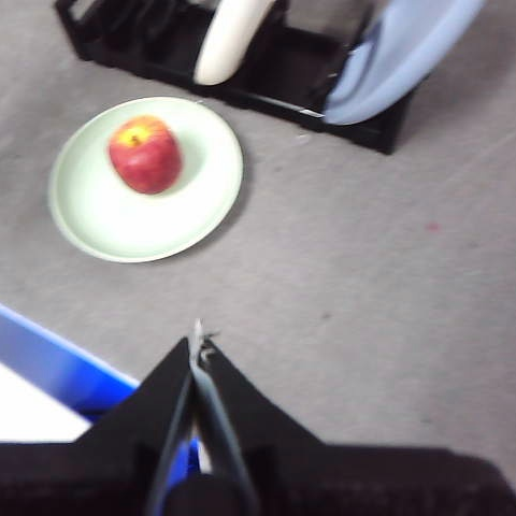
> The apple at (143, 149) — how wide is it in reality? Measure in cm. Leave out the unit.
6.6
> How wide is the plate at (110, 220), so I know how far to open the claw? Measure in cm. Leave out the unit.
20.5
> How far into the scene is the apple at (143, 149), counting from the camera? Measure in cm. Leave out the unit.
45.7
